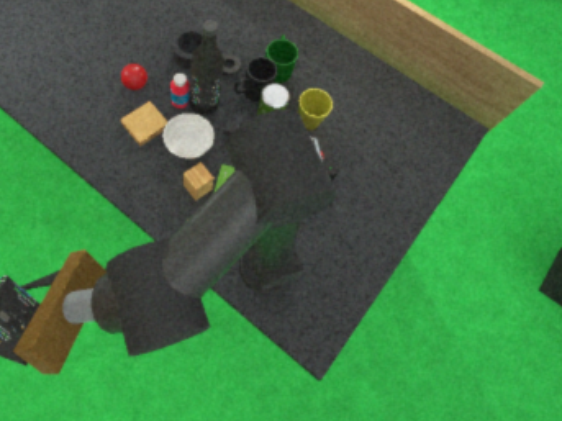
How far is the cup located at (313, 105) from where the picture was taken?
Options: 60 centimeters | 127 centimeters
Answer: 127 centimeters
Now find how far the box located at (145, 123) is from the bottle located at (207, 72).
Options: 23 centimeters | 36 centimeters | 58 centimeters | 94 centimeters
Answer: 23 centimeters
I need to know which of the box located at (145, 123) and the spot at (61, 174) is farther from the camera.
Options: the box located at (145, 123) | the spot at (61, 174)
Answer: the spot at (61, 174)
